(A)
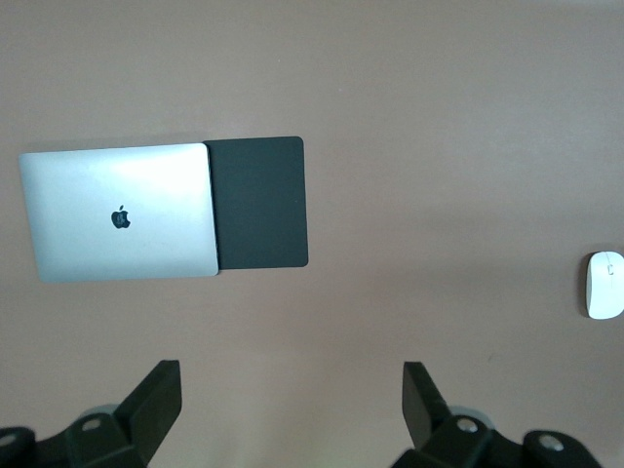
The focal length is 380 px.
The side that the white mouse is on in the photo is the right.
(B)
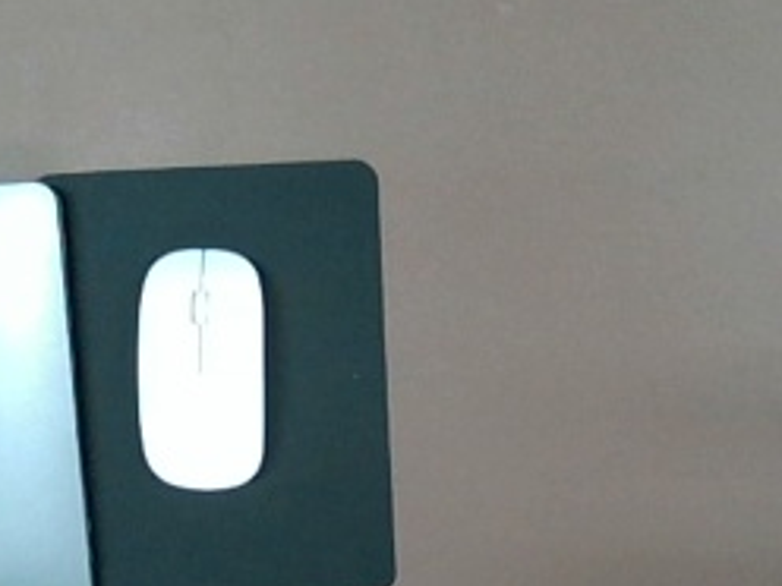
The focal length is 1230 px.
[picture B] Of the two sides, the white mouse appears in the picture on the left.
